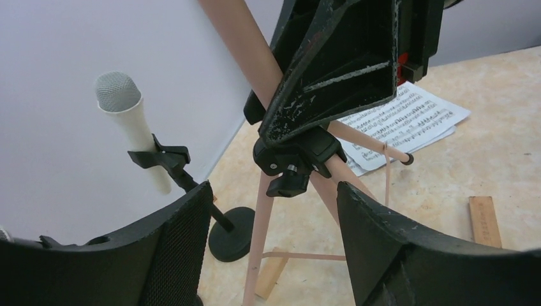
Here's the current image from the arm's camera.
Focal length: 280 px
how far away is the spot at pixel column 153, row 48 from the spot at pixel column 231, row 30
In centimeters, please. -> It comes to 60.2 cm.
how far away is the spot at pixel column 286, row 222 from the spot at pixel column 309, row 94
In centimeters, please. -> It comes to 37.4 cm.
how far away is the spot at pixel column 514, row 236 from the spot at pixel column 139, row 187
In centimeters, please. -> It comes to 64.1 cm.
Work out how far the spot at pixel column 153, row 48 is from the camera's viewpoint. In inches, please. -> Maybe 25.0 in.
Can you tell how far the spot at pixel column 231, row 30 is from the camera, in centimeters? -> Looks like 12.6 cm.
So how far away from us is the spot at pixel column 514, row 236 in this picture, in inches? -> The camera is 12.7 in from the spot at pixel column 514, row 236.
